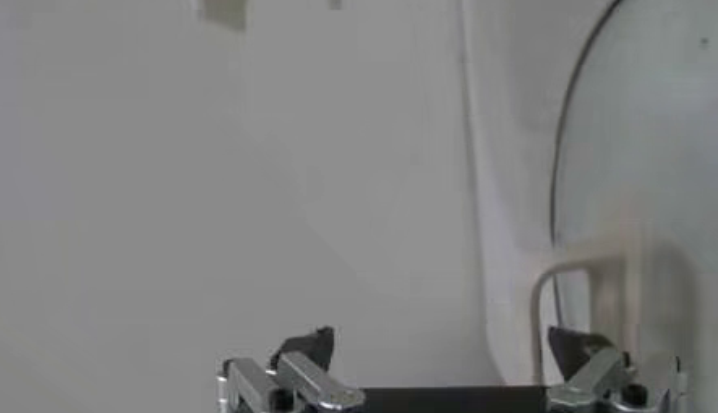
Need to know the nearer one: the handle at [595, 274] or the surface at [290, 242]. the handle at [595, 274]
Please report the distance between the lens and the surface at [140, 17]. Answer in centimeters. 57 cm
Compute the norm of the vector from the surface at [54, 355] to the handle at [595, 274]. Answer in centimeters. 62 cm
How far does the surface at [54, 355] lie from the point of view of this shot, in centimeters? 65 cm
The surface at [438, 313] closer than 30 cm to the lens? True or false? false
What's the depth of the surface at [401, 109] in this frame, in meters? 0.59 m
